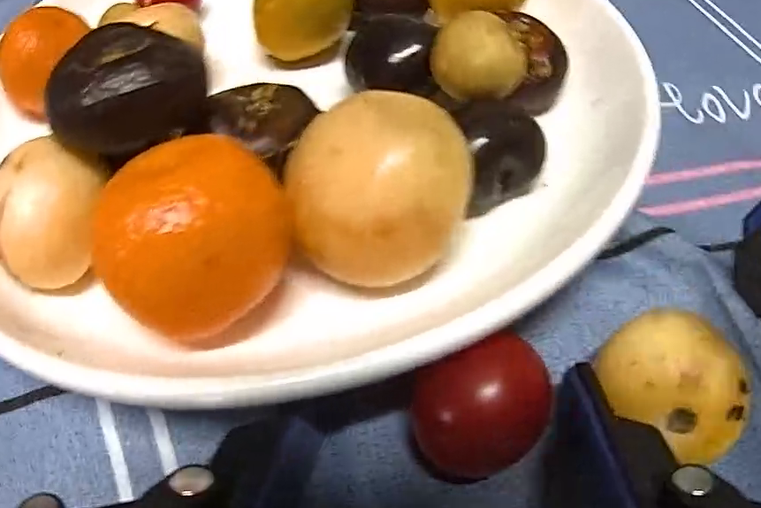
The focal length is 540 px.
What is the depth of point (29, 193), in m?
0.104
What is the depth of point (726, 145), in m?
0.196
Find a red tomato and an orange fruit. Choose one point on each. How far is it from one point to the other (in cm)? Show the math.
Red tomato: pixel (478, 404), depth ~ 9.9 cm
Orange fruit: pixel (194, 220), depth ~ 10.0 cm
Gap across the image ~ 6.6 cm
Depth gap = 10.0 - 9.9 = 0.1 cm
Total distance = sqrt(gap across the image**2 + depth gap**2) = sqrt(6.6**2 + 0.1**2) = 6.6 cm
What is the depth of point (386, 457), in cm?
11.5
